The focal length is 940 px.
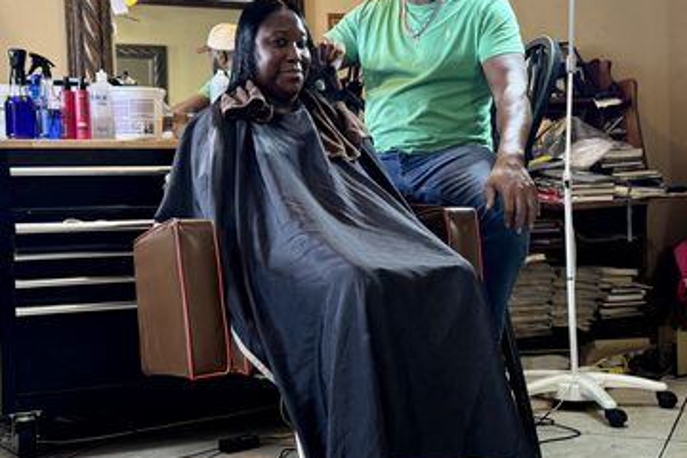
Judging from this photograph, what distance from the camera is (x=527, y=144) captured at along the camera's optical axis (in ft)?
7.71

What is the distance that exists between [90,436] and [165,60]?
4.50 feet

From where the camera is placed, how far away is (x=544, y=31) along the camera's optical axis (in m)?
4.22

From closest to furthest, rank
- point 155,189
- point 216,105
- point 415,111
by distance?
1. point 216,105
2. point 415,111
3. point 155,189

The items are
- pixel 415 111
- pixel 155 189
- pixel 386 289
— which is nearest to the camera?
pixel 386 289

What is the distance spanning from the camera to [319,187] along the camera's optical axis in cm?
203

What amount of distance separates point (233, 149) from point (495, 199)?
63cm

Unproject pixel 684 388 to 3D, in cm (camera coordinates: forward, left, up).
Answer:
(364, -127, -60)

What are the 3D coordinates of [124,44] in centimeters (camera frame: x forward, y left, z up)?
(338, 79, 67)

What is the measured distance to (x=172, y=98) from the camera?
3.42m

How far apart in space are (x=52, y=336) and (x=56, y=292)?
5.4 inches

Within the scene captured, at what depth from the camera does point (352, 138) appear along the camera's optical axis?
218cm

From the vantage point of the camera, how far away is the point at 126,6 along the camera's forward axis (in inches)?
133

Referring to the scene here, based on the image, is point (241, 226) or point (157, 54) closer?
point (241, 226)

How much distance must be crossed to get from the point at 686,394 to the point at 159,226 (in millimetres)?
2370

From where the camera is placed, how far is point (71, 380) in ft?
9.42

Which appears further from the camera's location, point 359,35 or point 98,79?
point 98,79

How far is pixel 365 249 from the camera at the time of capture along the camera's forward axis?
1807mm

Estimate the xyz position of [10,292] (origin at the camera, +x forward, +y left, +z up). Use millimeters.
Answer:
(2804, 1016, -195)

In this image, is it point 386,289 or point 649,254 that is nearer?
point 386,289

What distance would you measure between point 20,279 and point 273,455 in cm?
93

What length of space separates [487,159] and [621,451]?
3.21 ft

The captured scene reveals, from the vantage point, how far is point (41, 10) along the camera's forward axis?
3.31 m
